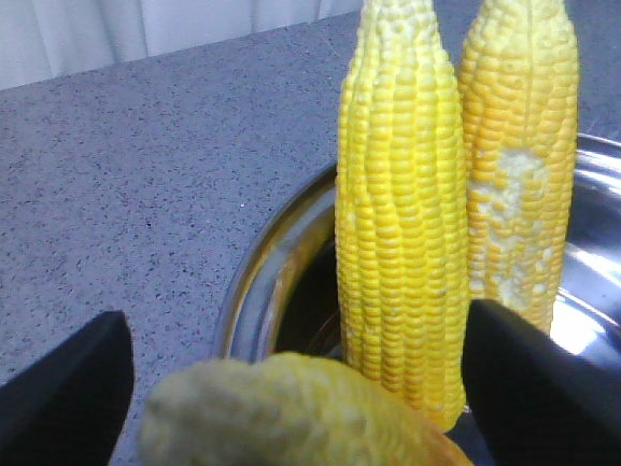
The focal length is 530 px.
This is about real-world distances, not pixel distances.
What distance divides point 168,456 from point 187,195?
0.987 ft

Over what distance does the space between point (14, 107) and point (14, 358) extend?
8.90 inches

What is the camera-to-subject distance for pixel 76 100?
434 mm

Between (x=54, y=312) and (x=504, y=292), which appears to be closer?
(x=504, y=292)

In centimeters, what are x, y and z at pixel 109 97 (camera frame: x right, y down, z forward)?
(-16.9, -11.4, 43.9)

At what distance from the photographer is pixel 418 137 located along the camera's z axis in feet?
0.544

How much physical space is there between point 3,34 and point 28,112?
0.063 m

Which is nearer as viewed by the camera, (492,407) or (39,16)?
(492,407)

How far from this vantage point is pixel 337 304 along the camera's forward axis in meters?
0.228

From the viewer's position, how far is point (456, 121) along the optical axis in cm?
17.2

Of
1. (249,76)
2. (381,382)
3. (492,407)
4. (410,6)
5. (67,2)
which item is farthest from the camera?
(249,76)

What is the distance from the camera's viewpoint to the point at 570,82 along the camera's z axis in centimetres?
18.2

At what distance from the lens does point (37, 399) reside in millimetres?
80

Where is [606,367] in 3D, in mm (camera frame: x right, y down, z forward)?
(140, 63, 261)

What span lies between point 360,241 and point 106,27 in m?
0.365

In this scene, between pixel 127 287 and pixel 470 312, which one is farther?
pixel 127 287

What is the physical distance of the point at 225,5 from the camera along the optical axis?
47.6 centimetres

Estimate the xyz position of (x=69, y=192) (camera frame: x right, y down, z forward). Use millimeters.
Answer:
(-171, -29, 374)

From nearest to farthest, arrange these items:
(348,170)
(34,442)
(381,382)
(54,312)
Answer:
1. (34,442)
2. (348,170)
3. (381,382)
4. (54,312)

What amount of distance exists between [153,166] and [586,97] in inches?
15.25

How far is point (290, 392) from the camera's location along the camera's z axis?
89mm

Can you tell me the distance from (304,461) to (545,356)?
0.145 feet

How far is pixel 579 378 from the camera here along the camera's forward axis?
0.287 feet
